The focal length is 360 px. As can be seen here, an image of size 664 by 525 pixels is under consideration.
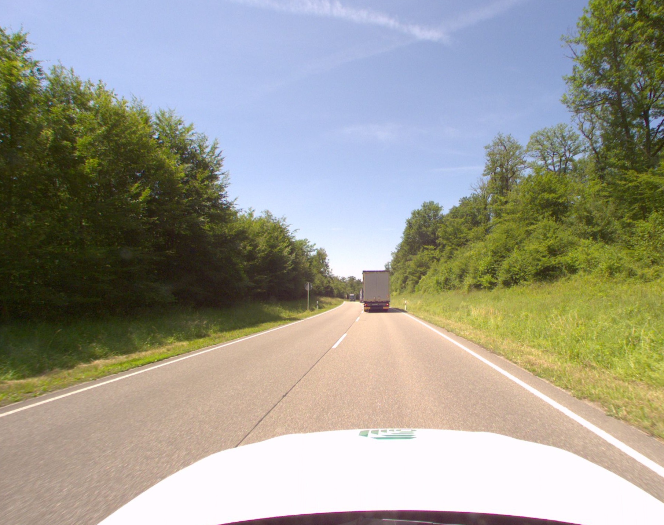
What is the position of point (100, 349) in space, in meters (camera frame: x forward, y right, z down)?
(11.18, -6.55, 2.52)

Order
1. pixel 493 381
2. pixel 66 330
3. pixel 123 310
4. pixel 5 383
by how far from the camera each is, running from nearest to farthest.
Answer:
1. pixel 493 381
2. pixel 5 383
3. pixel 66 330
4. pixel 123 310

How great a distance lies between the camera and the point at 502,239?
2938cm

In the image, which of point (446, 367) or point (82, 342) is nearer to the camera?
point (446, 367)

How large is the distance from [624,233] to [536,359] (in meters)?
17.7

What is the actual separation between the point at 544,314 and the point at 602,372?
8.36 meters

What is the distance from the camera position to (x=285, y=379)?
6.60 meters

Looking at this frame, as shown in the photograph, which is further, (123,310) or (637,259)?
(123,310)

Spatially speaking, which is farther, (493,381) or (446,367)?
(446,367)

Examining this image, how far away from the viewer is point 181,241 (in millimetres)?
27473

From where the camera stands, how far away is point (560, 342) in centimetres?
913

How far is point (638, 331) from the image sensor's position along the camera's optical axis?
7802 mm

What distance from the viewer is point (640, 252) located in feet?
50.4

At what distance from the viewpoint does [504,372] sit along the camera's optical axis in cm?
636

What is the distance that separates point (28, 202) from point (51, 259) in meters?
2.41

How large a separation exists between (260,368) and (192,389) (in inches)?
68.5

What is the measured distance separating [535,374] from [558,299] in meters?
10.0

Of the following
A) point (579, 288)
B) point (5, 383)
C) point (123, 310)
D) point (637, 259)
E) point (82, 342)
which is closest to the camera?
point (5, 383)

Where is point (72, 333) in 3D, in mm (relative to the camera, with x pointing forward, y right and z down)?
(12834, -8308, 2358)

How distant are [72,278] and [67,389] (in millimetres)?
12575

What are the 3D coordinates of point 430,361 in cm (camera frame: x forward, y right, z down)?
(780, 229, 225)

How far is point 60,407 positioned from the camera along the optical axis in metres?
5.63

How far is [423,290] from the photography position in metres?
63.8
